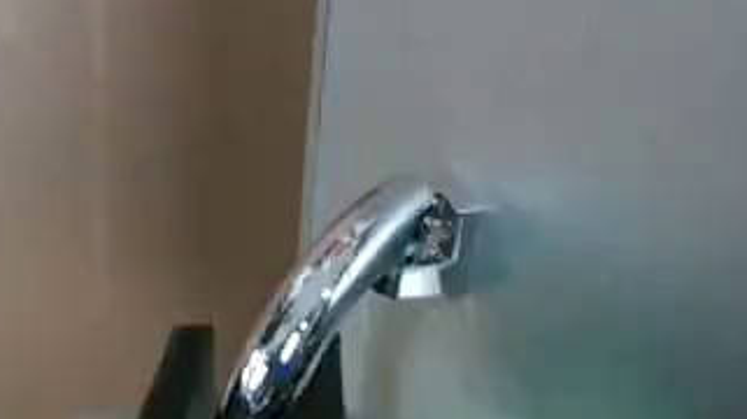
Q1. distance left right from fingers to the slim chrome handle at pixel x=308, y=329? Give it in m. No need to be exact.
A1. right: 0.01m

